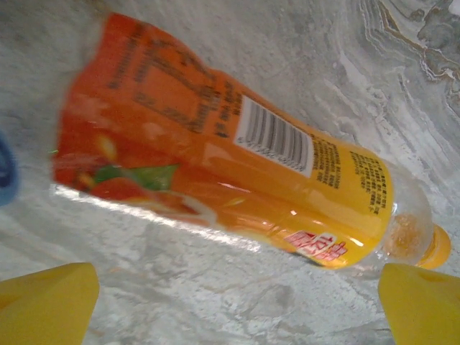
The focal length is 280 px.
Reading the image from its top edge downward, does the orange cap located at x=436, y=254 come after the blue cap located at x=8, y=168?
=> Yes
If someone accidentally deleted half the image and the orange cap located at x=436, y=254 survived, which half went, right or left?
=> Left
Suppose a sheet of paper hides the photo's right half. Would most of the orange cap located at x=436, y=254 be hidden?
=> Yes
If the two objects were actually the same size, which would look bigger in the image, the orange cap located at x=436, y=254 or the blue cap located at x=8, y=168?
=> The blue cap
